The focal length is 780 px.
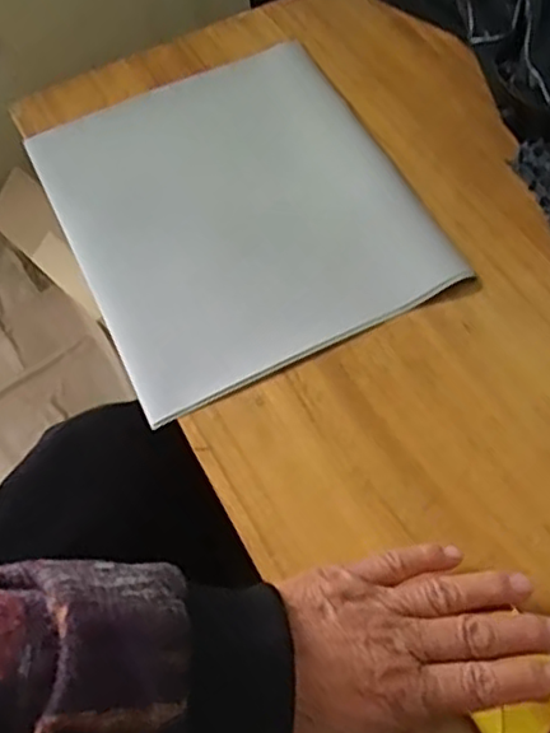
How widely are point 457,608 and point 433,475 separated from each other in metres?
0.079

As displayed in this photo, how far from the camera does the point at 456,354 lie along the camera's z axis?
0.446 meters

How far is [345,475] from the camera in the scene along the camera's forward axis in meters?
0.416

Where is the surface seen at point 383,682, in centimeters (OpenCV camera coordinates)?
(4.6, 13.1, 32.9)

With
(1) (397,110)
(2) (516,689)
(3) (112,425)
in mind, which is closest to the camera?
(2) (516,689)

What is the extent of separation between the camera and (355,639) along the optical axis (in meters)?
0.337

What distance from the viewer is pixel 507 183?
0.501 meters

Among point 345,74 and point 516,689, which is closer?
point 516,689

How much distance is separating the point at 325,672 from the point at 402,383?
174 mm

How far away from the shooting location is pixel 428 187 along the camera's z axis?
0.507 m

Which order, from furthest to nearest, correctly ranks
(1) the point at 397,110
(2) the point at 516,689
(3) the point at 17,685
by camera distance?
1. (1) the point at 397,110
2. (2) the point at 516,689
3. (3) the point at 17,685

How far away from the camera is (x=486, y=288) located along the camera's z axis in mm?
464

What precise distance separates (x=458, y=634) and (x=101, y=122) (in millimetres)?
404

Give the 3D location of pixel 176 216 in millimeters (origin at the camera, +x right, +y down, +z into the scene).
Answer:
(-65, -101, 520)

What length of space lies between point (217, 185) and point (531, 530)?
0.300 meters

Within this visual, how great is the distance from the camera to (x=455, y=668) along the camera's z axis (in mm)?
340

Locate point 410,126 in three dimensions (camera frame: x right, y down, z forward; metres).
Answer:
(0.097, -0.171, 0.538)

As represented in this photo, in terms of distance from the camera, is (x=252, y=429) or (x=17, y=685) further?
(x=252, y=429)

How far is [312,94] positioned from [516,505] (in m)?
0.321

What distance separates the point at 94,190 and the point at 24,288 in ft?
1.760

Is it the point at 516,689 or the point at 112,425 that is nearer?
the point at 516,689

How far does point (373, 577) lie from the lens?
1.197ft

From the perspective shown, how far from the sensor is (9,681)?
295 mm
